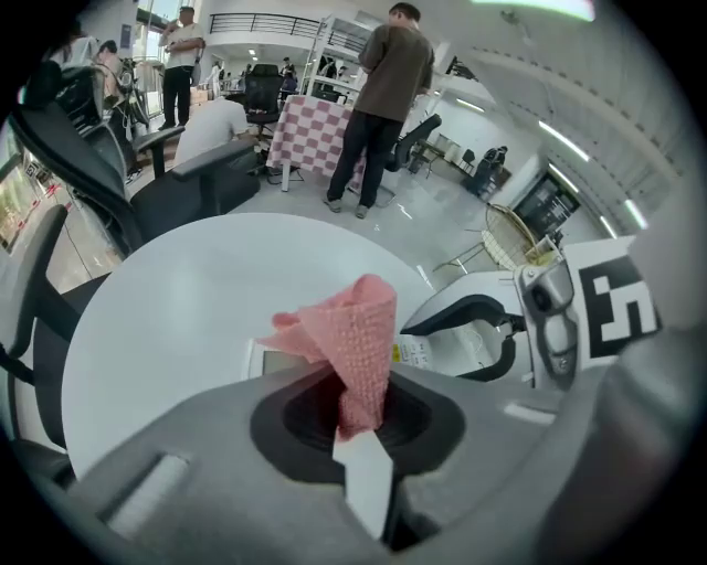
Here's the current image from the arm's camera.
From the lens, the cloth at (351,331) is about 2.5 inches away.
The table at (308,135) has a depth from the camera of 37.2 inches.
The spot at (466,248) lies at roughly 68.9 inches from the camera.
